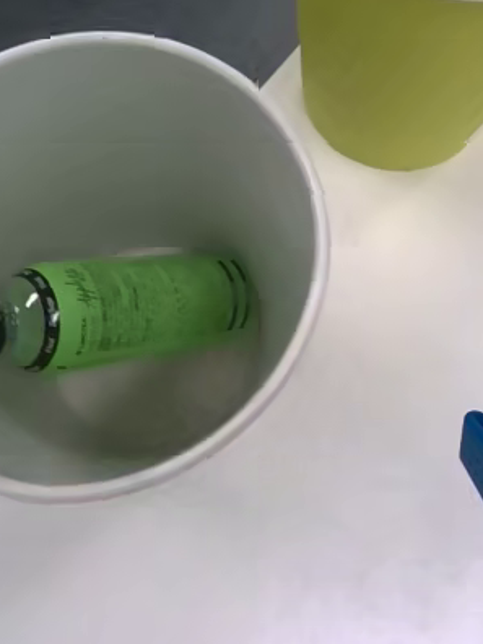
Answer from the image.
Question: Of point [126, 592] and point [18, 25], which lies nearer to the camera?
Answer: point [126, 592]

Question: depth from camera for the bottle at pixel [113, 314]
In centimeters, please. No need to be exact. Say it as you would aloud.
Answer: thirty-six centimetres

